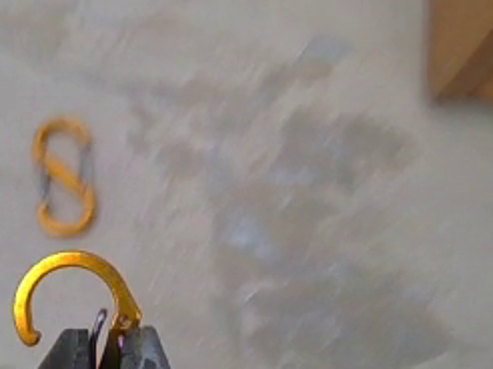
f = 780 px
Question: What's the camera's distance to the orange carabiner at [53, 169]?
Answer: 319 mm

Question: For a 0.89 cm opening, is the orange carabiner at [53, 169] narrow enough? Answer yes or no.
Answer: no

